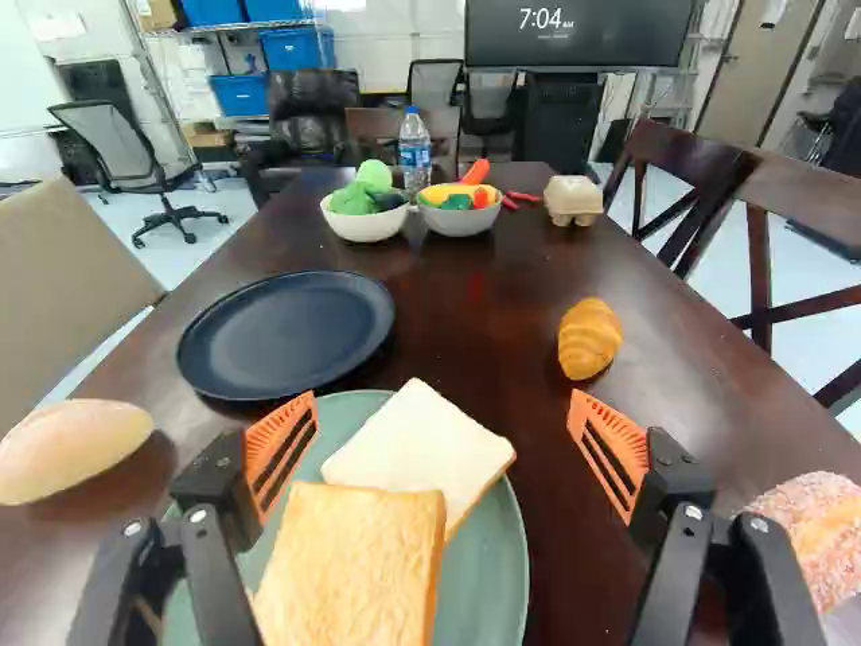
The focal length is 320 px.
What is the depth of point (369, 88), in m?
3.130
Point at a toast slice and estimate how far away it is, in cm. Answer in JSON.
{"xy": [350, 560], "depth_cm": 19.2}
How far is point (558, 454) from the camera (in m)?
0.282
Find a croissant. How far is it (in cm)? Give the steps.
Position in the image: (589, 341)
Endpoints: (566, 311), (606, 367)
Span in the image = √((606 - 566)² + (367 - 311)²) = 69 px
Actual span ≈ 7.6 cm
Distance = focal length · actual span / span in the image = 320 · 7.6 / 69 = 35.2 cm
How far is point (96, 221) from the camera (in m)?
0.640
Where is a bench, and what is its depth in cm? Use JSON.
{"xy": [498, 290], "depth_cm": 48.3}
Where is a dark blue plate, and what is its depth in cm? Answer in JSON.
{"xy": [287, 333], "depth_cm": 40.7}
